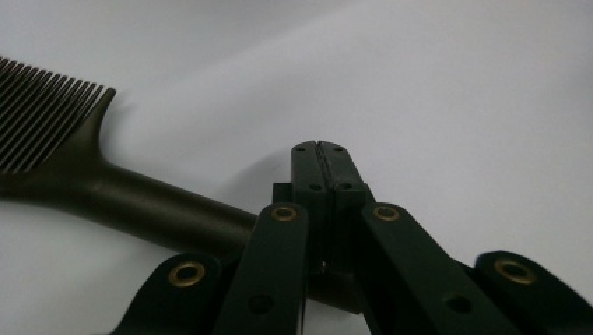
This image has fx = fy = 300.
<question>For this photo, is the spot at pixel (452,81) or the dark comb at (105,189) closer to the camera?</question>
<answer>dark comb at (105,189)</answer>
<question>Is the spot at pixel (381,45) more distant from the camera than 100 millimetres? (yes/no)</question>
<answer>yes</answer>
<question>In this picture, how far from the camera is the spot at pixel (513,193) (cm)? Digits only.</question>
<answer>13.6</answer>
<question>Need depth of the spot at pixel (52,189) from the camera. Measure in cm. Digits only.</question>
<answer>8.5</answer>
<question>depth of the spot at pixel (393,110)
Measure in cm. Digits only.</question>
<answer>13.9</answer>
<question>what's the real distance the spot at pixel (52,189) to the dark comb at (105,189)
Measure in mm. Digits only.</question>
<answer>13</answer>
